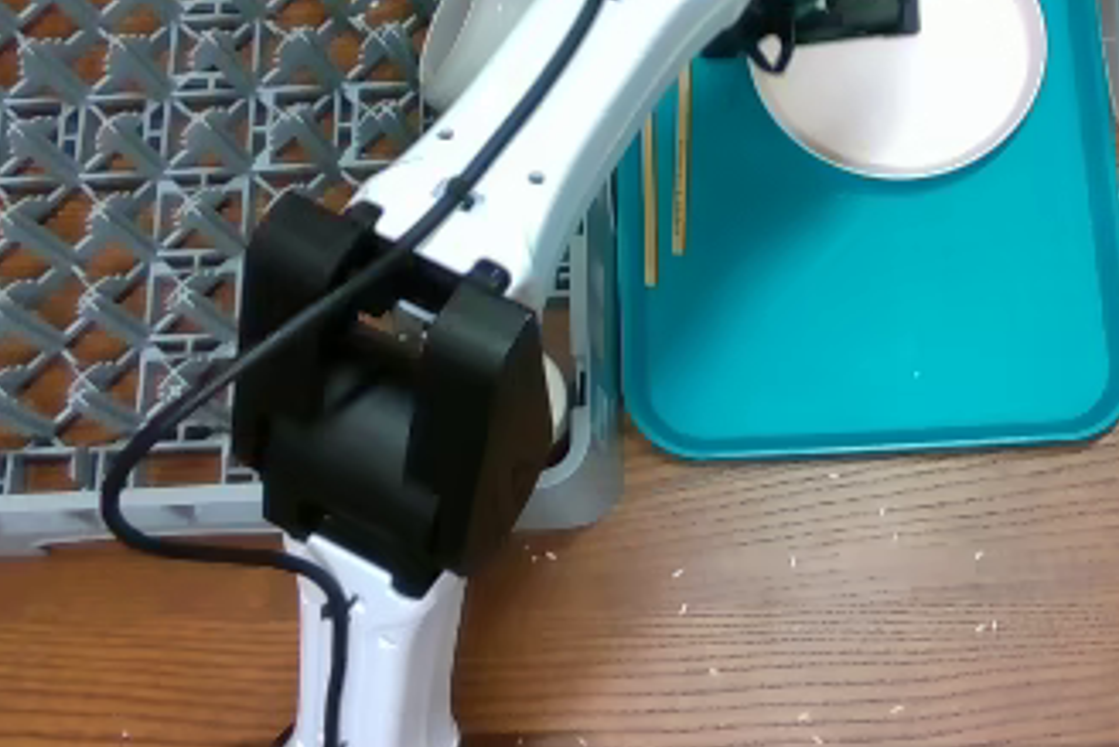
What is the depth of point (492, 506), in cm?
52.0
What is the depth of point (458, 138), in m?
0.505
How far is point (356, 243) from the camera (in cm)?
48.0
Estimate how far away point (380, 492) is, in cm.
51.1
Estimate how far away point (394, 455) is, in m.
0.511
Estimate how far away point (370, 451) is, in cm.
51.2
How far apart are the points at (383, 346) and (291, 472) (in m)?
0.051
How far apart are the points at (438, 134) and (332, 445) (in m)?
0.109
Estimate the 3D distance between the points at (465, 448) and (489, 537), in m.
0.066
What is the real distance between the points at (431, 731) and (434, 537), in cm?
20.3
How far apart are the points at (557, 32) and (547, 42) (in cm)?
0.5
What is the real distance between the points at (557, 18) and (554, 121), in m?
0.040
